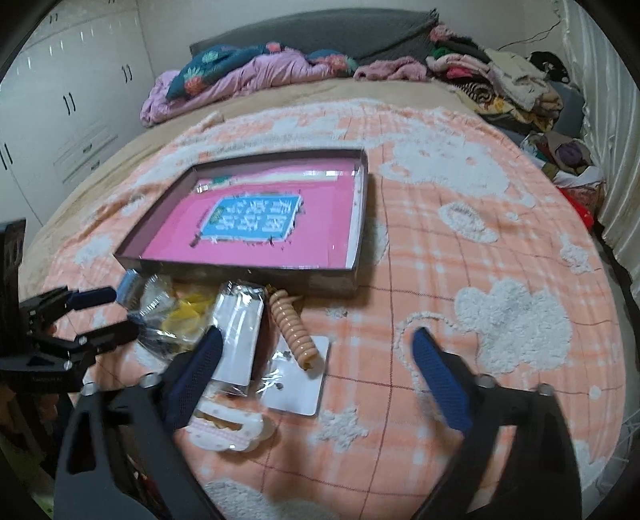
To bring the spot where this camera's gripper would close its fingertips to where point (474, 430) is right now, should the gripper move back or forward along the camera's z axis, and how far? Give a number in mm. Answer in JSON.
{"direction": "back", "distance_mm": 82}

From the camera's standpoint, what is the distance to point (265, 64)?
107.7 cm

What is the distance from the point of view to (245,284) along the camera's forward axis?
19.8 cm

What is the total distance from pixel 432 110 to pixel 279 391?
2.528ft

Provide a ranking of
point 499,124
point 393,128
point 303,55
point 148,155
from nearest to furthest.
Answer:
point 393,128
point 148,155
point 499,124
point 303,55

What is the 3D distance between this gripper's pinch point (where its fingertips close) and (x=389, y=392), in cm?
7.7

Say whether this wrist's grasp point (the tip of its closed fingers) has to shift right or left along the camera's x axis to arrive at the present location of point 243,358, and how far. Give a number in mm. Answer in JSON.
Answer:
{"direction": "left", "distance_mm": 55}

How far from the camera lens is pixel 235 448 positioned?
12.1 centimetres

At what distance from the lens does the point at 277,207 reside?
11.79 inches

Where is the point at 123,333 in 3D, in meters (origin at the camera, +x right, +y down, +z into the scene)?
(-0.144, 0.052, 0.134)

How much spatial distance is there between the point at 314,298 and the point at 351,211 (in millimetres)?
124

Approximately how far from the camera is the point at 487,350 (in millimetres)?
157

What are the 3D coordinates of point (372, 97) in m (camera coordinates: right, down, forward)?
(0.199, -0.604, 0.733)

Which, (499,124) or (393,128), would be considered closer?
(393,128)

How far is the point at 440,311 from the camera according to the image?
0.18m

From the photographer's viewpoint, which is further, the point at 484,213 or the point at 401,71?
the point at 401,71

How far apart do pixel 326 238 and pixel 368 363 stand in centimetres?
13.6

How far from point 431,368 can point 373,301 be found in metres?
0.11

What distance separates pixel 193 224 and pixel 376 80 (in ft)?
4.17

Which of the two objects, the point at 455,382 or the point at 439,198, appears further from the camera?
the point at 439,198

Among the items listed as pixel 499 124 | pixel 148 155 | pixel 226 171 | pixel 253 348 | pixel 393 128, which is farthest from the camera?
pixel 499 124

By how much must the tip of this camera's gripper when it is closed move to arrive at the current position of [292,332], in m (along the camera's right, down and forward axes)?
(-0.020, 0.013, 0.042)

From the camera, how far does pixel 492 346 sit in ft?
0.52

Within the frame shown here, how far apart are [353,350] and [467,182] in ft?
0.99

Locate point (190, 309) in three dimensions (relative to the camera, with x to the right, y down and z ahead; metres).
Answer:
(-0.112, 0.041, 0.193)

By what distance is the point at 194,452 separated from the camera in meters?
0.14

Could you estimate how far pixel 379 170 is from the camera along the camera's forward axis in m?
0.34
